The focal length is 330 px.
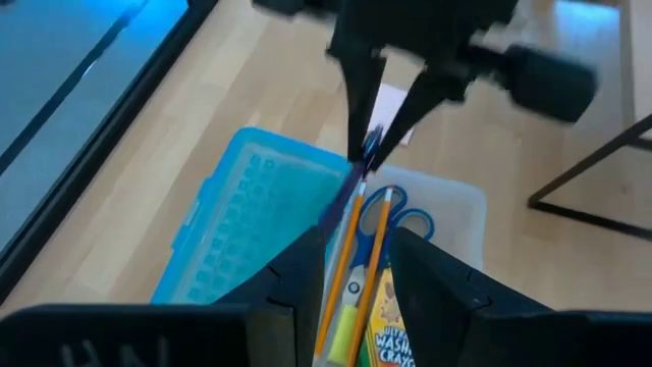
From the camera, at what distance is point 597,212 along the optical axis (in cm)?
35.1

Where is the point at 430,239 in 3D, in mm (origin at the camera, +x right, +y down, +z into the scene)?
(103, 53, 335)

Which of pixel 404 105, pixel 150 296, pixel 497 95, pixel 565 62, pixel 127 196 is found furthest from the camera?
pixel 497 95

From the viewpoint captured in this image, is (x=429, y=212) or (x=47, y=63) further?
(x=47, y=63)

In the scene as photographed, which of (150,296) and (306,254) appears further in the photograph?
(150,296)

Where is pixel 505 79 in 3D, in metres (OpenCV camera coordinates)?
(0.093, -0.057, 0.172)

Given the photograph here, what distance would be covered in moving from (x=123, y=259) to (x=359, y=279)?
0.819 feet

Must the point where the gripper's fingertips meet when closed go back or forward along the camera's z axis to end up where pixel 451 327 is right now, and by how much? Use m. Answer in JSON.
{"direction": "back", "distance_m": 0.045}

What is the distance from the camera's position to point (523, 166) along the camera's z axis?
378 mm

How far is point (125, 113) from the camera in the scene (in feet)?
1.375

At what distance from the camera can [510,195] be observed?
0.364 metres

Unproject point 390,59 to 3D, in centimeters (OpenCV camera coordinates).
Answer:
(8.6, -17.8, 45.9)

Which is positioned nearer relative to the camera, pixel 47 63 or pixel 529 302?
pixel 529 302

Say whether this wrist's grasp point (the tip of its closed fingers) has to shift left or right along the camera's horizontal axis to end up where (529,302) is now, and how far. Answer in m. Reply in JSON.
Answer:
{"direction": "right", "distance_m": 0.027}

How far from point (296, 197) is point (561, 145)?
0.319m

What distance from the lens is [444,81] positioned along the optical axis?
0.179 meters

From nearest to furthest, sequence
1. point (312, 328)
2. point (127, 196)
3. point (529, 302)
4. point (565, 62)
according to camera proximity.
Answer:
1. point (529, 302)
2. point (312, 328)
3. point (565, 62)
4. point (127, 196)

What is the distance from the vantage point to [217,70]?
462 mm

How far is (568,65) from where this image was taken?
6.15 inches

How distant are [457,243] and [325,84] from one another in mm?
262

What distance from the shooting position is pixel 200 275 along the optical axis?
0.322m

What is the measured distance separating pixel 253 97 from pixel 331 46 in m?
0.273

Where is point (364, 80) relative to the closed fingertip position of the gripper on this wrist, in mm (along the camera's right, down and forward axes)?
(11, -83, 86)

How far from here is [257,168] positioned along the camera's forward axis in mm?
373

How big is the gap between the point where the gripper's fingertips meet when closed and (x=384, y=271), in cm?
20.1

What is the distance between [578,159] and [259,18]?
18.72 inches
